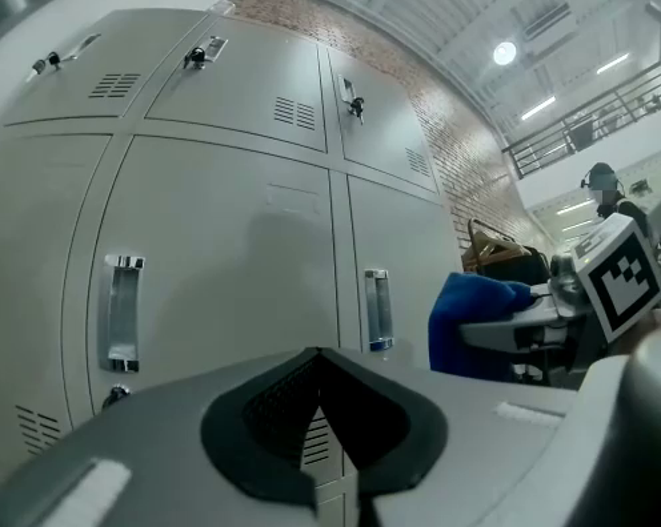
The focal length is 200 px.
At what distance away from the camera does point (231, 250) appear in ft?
0.629

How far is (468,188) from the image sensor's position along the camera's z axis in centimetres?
206.3

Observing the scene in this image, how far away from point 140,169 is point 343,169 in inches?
10.56

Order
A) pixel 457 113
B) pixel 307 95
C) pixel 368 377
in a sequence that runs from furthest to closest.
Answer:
pixel 457 113 > pixel 307 95 > pixel 368 377

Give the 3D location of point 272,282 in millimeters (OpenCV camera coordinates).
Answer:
(-61, 21, 206)

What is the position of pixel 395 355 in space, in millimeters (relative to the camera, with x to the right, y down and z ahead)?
(90, 129, 263)

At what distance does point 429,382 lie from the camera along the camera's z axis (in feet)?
0.226

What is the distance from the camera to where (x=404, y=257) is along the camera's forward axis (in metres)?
0.311

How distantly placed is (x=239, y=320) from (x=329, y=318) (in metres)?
0.100

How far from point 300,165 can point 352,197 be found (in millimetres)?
88

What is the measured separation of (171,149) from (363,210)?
0.872 feet

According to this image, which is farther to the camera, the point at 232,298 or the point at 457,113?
the point at 457,113

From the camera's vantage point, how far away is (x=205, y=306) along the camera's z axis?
17.0cm

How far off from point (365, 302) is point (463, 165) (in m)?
2.821

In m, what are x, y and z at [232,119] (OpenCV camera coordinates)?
(-0.133, -0.198, 0.219)

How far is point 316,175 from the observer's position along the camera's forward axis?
0.863ft

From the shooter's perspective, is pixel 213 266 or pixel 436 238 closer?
pixel 213 266

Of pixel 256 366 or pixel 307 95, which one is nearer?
pixel 256 366

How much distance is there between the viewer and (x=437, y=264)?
1.162 ft

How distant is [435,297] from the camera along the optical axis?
0.330 meters

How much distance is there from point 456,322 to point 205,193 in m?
0.290

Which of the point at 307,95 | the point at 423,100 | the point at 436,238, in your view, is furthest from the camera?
the point at 423,100

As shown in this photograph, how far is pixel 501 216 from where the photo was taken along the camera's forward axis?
100.45 inches
